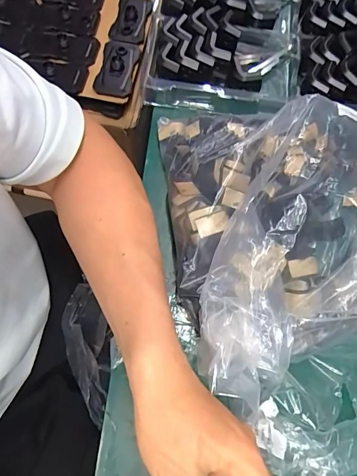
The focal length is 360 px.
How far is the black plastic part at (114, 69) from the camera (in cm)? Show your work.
Endpoints: (124, 42), (109, 96)
Actual span ≈ 9.1 cm
Span in pixels = √((124 - 109)² + (96 - 42)²) = 56 px
Depth = focal length · actual span / span in pixels = 360 · 9.1 / 56 = 58.5 cm
